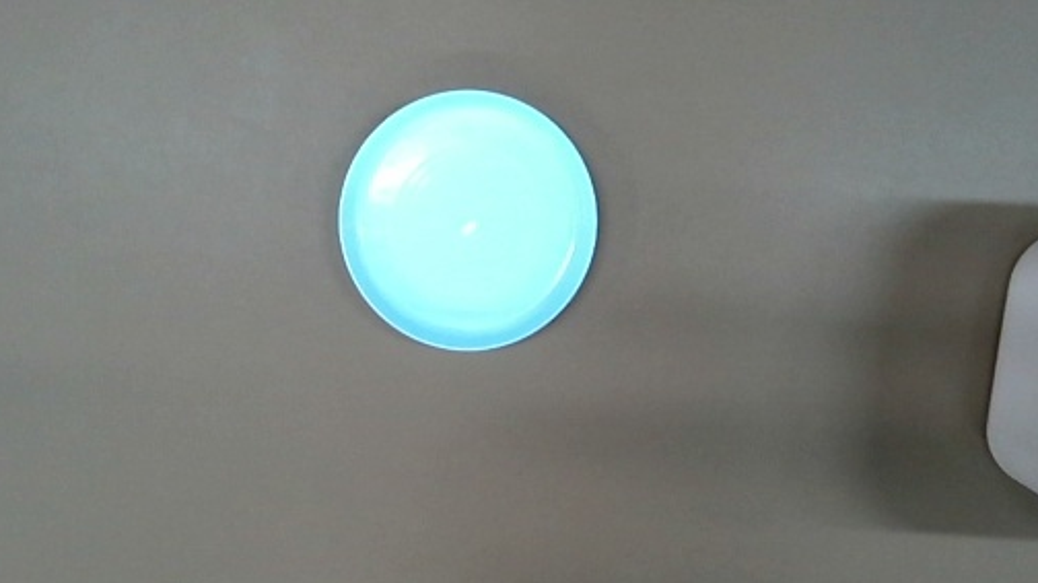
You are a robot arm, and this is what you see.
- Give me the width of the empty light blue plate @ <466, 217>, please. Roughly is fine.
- 19 cm
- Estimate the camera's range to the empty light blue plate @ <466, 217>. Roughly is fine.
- 59 cm
